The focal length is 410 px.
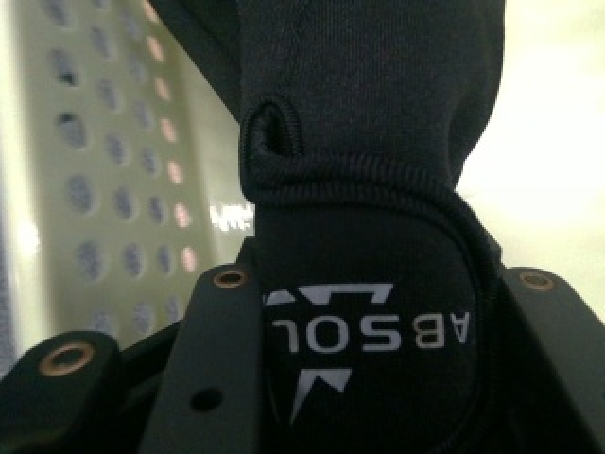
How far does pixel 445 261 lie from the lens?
68 mm

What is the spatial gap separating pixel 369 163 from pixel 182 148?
0.312 feet

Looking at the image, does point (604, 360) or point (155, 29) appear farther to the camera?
point (155, 29)

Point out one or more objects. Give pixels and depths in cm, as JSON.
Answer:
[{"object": "black glove", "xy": [362, 190], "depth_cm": 6.8}]

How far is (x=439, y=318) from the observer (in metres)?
0.07

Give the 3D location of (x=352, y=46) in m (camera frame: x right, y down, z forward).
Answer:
(0.009, -0.033, 0.073)

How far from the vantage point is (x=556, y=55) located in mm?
142

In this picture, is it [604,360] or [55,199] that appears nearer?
[604,360]

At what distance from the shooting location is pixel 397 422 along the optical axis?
0.209ft

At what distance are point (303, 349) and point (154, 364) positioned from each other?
28 mm

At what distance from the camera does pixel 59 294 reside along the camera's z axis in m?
0.08

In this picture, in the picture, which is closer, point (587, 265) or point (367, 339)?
point (367, 339)

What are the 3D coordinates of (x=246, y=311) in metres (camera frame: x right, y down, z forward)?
(-0.009, 0.014, 0.071)

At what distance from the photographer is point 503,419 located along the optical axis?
0.223 ft

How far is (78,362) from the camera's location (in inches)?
2.42

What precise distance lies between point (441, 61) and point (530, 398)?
0.06 metres

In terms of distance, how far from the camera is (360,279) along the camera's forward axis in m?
0.07

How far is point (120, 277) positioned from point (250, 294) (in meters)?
0.04
